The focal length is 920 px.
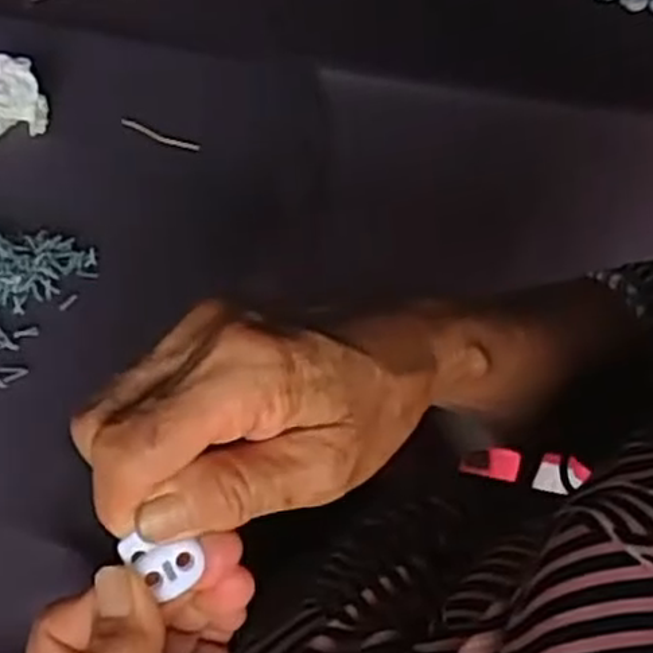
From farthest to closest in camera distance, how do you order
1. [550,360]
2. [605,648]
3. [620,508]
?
[550,360] → [620,508] → [605,648]

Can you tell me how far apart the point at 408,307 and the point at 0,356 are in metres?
0.235

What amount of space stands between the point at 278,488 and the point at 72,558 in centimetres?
15.5

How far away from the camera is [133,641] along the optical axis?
0.794 feet

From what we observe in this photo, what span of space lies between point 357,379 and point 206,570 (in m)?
0.070

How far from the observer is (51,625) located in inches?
10.36

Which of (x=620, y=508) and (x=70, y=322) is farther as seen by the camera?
(x=70, y=322)

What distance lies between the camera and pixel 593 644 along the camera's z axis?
0.762ft

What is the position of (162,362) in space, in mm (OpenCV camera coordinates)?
(-46, 10, 257)

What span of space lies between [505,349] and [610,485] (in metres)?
0.071

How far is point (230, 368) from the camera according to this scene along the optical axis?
24.1 centimetres

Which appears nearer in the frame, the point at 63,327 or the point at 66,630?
the point at 66,630

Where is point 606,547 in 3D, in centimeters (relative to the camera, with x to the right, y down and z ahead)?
(7.3, 5.8, 24.7)

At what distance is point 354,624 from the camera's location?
1.103ft

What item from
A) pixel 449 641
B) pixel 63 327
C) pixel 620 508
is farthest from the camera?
pixel 63 327

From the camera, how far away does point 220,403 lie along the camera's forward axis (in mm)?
242

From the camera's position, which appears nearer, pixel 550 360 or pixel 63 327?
pixel 550 360

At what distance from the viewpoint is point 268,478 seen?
0.252m

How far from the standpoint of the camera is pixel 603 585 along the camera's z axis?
240 mm

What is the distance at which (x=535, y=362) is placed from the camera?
33.5 cm

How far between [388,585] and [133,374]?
145 millimetres

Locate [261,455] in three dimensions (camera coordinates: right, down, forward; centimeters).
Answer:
(-1.8, 3.6, 25.5)

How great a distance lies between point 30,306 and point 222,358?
0.835 ft
